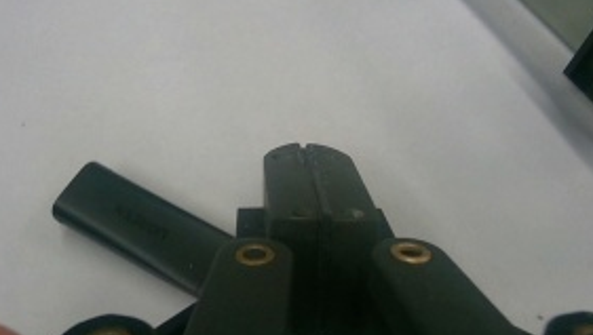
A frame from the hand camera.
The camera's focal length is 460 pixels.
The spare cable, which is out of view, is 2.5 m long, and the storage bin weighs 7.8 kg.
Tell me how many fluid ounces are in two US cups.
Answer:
16 fluid ounces
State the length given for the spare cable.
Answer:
The spare cable is given as 2.5 m long.
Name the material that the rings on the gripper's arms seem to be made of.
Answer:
Brass or a similar metal
Answer this for the image: the point at [142, 226] closer to the camera than the surface at [361, 302]? Answer yes or no.
Answer:
No
how far away is the point at [142, 226] from the surface at [275, 203]
Give it in centimetres. Leave out the unit.
Answer:
4.2
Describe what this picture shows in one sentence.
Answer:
A dark gripper with closed jaws and brass-coloured rings is seen over a pale, plain surface, with a dark, flat, rounded bar-shaped object lying to its left.
